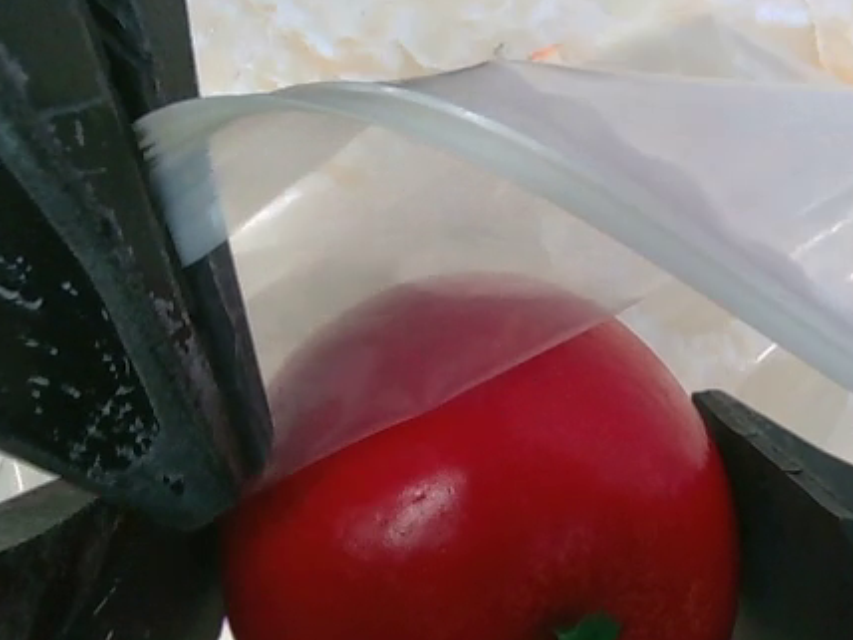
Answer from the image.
**How far are the gripper fingertips from the red fruit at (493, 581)? Measure in mm. Just the number.**
60

